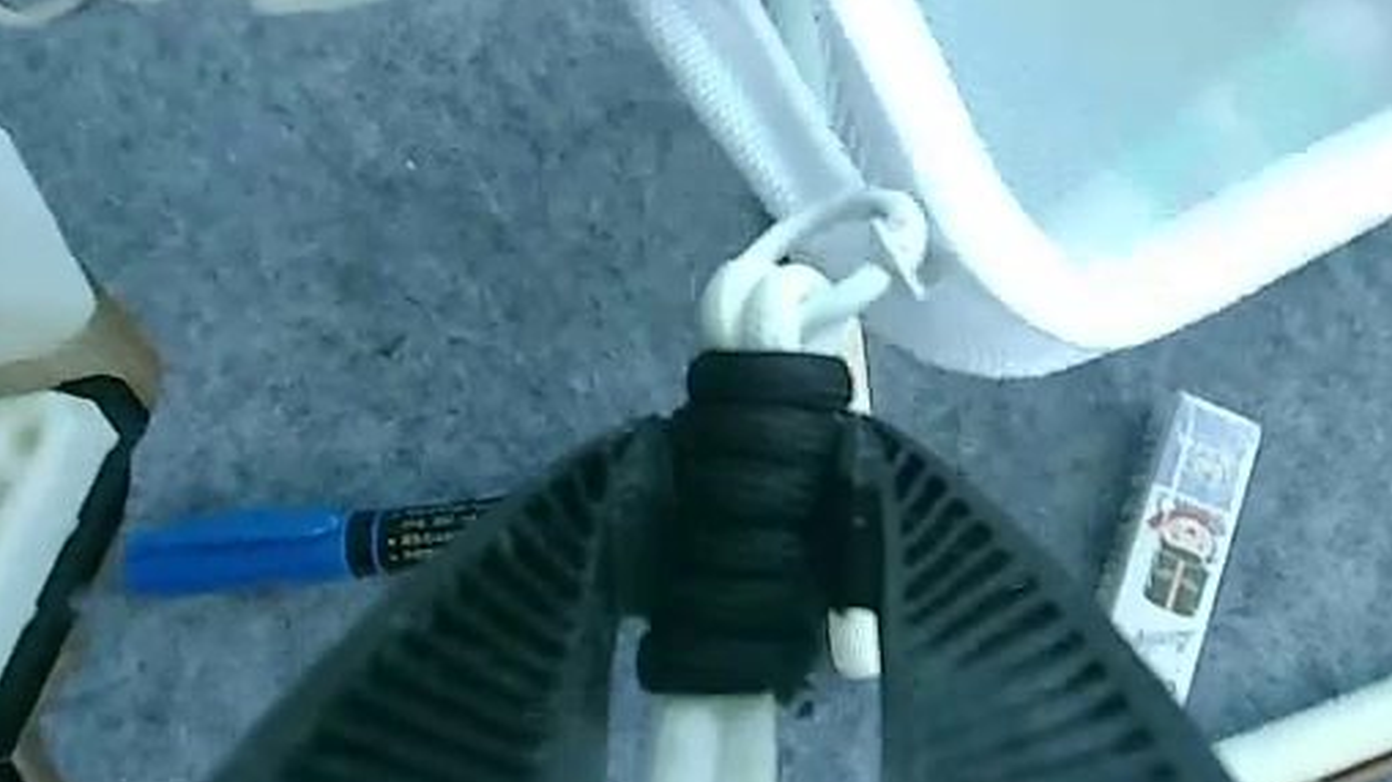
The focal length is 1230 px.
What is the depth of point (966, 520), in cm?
10.5
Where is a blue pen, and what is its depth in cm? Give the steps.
Pixel: (244, 548)
Opposite edges: (307, 510), (313, 583)
Size in the image = √((313 − 307)² + (583 − 510)²) = 73 px
True size ≈ 1.2 cm
Depth = focal length × true size ÷ size in the image = 1230 × 1.2 ÷ 73 = 20.2 cm
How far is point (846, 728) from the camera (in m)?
0.216
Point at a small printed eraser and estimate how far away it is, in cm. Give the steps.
Pixel: (1174, 548)
Opposite edges: (1124, 529), (1226, 560)
Size in the image = √((1226 − 1124)² + (560 − 529)²) = 107 px
True size ≈ 1.8 cm
Depth = focal length × true size ÷ size in the image = 1230 × 1.8 ÷ 107 = 20.7 cm
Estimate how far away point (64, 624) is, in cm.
21.6
